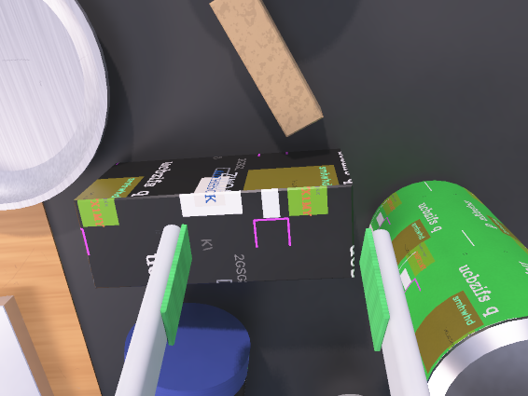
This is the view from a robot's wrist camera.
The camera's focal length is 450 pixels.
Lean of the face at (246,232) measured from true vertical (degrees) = 90 degrees
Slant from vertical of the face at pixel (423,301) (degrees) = 0 degrees
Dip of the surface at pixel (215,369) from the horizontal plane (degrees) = 90 degrees
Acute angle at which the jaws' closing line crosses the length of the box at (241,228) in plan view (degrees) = 5 degrees
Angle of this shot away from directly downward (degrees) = 23 degrees
